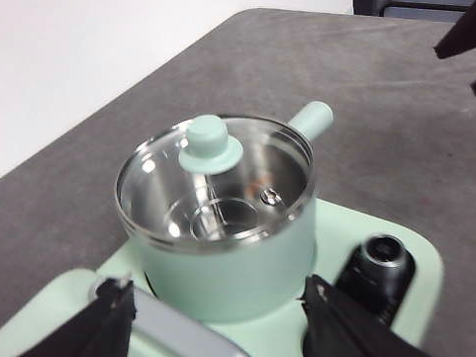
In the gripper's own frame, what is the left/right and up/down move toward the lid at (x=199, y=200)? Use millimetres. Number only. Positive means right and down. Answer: (-18, 81)
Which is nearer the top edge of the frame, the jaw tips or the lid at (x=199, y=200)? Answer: the lid at (x=199, y=200)
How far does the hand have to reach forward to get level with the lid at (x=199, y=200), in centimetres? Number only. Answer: 25.9
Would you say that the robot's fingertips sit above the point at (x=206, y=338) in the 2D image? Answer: yes
